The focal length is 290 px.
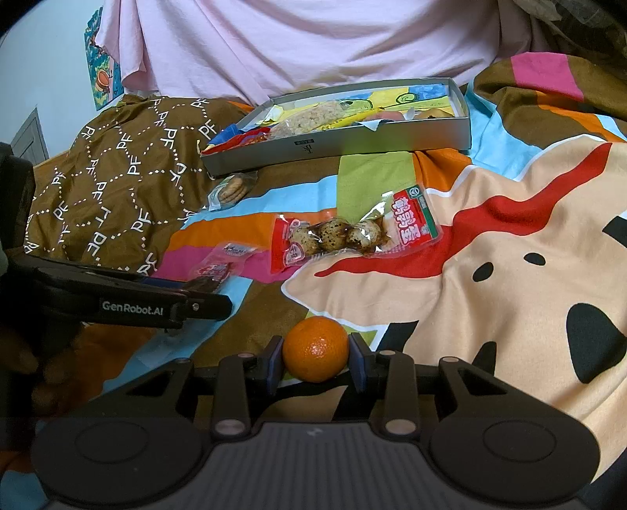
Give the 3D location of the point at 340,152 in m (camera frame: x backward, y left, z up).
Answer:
(-0.304, -0.027, 0.134)

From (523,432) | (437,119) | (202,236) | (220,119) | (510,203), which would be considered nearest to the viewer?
(523,432)

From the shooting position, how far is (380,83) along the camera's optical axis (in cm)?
42.8

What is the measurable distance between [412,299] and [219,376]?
13.6cm

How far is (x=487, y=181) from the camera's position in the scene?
8.00 inches

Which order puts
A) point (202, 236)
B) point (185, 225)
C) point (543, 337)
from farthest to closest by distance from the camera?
point (185, 225) > point (202, 236) > point (543, 337)

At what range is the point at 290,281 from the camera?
23.5cm

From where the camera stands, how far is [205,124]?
389mm

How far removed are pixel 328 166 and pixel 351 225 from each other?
0.318 feet

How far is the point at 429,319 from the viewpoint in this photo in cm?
15.7

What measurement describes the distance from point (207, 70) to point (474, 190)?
1.906ft

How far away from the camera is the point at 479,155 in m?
0.25

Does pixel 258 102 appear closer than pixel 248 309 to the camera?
No

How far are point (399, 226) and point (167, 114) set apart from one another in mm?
413

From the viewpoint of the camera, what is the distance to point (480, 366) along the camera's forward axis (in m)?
0.11

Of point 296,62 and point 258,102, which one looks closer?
point 296,62

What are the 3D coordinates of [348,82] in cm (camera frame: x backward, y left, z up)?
(-45.1, -5.9, 35.1)

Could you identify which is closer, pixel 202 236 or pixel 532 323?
pixel 532 323

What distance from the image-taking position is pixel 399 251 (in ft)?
0.73

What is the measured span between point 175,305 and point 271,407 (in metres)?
0.07

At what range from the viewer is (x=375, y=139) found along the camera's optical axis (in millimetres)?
279

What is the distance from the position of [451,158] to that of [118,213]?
0.40 meters

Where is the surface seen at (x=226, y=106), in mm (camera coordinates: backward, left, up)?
(-428, 156, 290)
